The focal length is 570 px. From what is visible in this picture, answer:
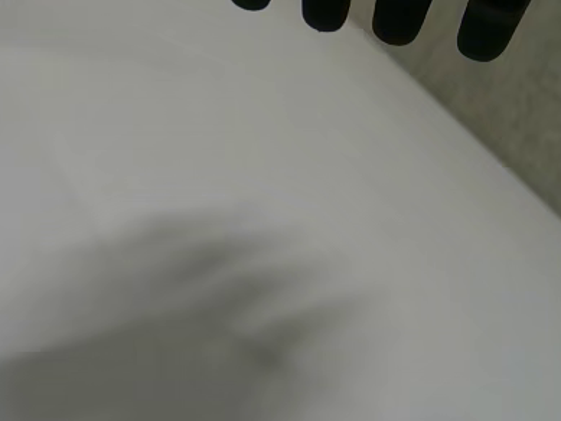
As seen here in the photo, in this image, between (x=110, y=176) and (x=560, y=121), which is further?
(x=560, y=121)

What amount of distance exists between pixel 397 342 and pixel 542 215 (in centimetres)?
38.1

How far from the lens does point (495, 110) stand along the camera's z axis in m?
0.664

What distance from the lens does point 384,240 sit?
0.353m

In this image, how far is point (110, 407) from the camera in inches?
6.73

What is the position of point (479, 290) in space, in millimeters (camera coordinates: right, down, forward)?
(126, 52, 376)

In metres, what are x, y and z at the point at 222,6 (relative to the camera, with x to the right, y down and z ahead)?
(-0.051, -0.178, 0.501)

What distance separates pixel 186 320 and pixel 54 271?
5.3cm

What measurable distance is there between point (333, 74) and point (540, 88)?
0.808 ft

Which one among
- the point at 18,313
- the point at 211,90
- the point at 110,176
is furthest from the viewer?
the point at 211,90

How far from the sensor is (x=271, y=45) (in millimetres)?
498

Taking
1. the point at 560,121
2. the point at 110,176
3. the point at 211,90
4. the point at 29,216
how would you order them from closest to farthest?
1. the point at 29,216
2. the point at 110,176
3. the point at 211,90
4. the point at 560,121

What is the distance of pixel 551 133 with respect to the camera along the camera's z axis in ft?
2.073

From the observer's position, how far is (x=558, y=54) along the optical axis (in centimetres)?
62.1

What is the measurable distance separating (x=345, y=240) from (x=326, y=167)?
6.9cm

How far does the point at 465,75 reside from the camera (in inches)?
26.77

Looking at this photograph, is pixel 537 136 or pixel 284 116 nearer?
pixel 284 116

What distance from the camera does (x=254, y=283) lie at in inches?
10.01

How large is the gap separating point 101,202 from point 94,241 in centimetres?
2.4

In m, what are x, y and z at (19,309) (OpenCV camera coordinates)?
(-0.085, 0.032, 0.176)

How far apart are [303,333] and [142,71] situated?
0.612ft

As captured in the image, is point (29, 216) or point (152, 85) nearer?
point (29, 216)

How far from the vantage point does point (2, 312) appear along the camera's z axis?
172 mm
